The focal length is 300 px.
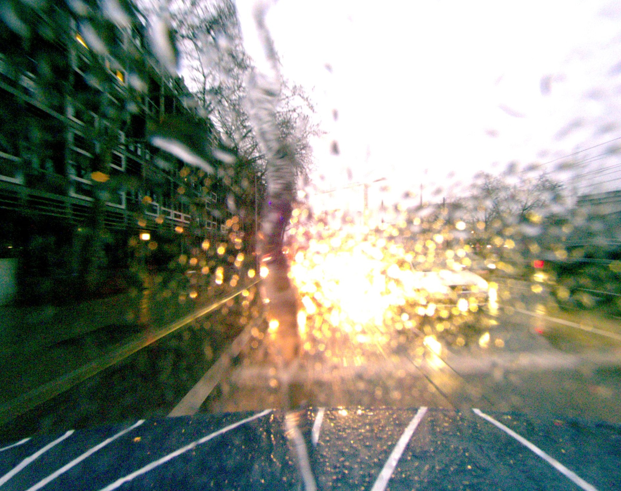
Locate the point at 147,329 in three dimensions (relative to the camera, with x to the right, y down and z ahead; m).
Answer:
(-3.45, 1.80, 6.52)

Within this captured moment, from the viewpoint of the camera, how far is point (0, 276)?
8667 mm

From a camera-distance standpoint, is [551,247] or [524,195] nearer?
[551,247]

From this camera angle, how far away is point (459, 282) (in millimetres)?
7543

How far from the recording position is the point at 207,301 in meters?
10.7

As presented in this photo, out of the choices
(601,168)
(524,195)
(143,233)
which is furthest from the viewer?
(524,195)

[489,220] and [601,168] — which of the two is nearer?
[601,168]

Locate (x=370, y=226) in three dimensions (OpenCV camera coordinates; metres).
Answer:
(10.64, -3.23, 52.54)

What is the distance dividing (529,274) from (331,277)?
1287cm

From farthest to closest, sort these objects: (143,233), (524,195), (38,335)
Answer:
(524,195) → (143,233) → (38,335)

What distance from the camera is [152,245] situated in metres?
33.0

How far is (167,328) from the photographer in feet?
21.5

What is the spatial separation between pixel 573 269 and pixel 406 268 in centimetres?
440

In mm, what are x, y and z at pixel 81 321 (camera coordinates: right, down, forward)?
(-5411, 1804, 7325)

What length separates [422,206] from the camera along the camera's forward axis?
1065 inches

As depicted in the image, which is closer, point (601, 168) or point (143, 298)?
point (143, 298)

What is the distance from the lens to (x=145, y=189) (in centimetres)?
2662

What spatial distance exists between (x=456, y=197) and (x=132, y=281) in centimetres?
2216

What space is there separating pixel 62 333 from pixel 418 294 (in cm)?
792

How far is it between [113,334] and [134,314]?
214cm

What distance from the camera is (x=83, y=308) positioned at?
29.9 ft

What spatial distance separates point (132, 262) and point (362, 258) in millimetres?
22067

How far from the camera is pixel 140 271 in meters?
23.6
